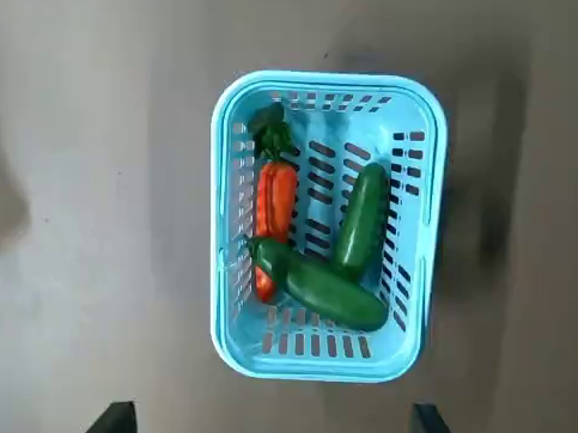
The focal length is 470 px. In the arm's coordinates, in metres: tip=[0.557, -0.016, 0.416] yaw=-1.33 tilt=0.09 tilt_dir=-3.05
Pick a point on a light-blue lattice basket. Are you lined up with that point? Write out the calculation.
Light-blue lattice basket: at (317, 357)
Spot straight below the gripper: (300, 222)
Gap right in the image ~ 0.019 m
Gap up in the image ~ -0.115 m
Image right, in the arm's axes = (cos(yaw), sin(yaw)) = (cos(-1.33), sin(-1.33)) = (0.238, -0.971)
Image up, in the arm's axes = (-sin(yaw), cos(yaw)) = (0.971, 0.238)
Move = gap right * image right + gap up * image up = 0.019 * (0.238, -0.971) + (-0.115) * (0.971, 0.238) = (-0.107, -0.046) m
Target = tip + move = (0.557, -0.016) + (-0.107, -0.046) = (0.450, -0.062) m
Length of the move = sqrt((-0.107)**2 + (-0.046)**2) = 0.116 m
Lined up (within 0.02 m)? 0.116 >= 0.02, so no
